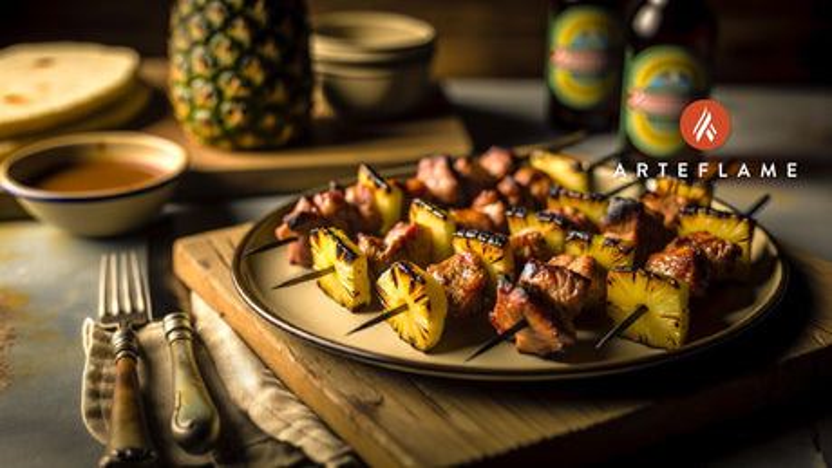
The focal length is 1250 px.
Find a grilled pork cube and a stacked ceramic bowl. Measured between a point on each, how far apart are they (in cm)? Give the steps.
Grilled pork cube: pixel (536, 318), depth ≈ 68.3 cm
Stacked ceramic bowl: pixel (373, 62), depth ≈ 109.2 cm
Gap across the image ≈ 22.2 cm
Depth gap = 109.2 − 68.3 = 40.9 cm
Straight-line distance = √(gap across the image² + depth gap²) = √(22.2² + 40.9²) = 46.5 cm
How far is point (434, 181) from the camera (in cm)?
88.3
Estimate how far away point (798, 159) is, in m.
1.127
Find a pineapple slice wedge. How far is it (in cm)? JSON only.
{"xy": [416, 304], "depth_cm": 69.6}
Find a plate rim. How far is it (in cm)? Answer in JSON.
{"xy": [498, 376], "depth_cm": 66.1}
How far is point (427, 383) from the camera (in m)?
0.687
